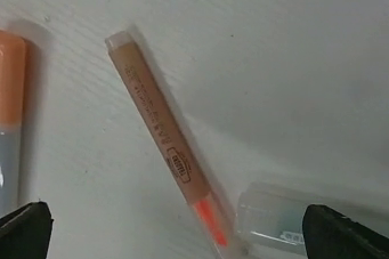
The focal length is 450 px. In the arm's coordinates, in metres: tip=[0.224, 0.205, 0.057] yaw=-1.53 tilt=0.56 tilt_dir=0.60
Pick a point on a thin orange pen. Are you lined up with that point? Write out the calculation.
Thin orange pen: at (172, 153)
Where the gripper would land: (216, 151)
Error right in the picture ≈ -0.018 m
Error up in the picture ≈ 0.000 m
Picture right, in the arm's axes = (cos(yaw), sin(yaw)) = (cos(-1.53), sin(-1.53)) = (0.041, -0.999)
Picture up, in the arm's axes = (-sin(yaw), cos(yaw)) = (0.999, 0.041)
Move = error right * picture right + error up * picture up = -0.018 * (0.041, -0.999) + 0.000 * (0.999, 0.041) = (-0.001, 0.018) m
Target = tip + move = (0.224, 0.205) + (-0.001, 0.018) = (0.223, 0.223) m
Distance to move = sqrt((-0.001)^2 + 0.018^2) = 0.018 m
Lined up (within 0.02 m)? 0.018 < 0.02, so yes
